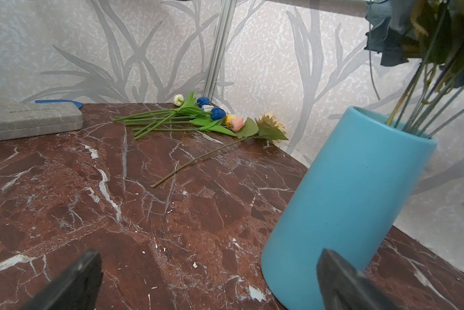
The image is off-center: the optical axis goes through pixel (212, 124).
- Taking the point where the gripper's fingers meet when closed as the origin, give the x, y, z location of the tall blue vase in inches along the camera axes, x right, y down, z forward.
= (4.9, 0.8, 4.5)
